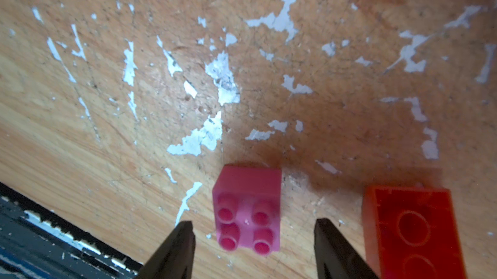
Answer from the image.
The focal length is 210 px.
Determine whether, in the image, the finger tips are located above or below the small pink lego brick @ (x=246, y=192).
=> below
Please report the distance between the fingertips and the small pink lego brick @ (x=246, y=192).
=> ~17mm
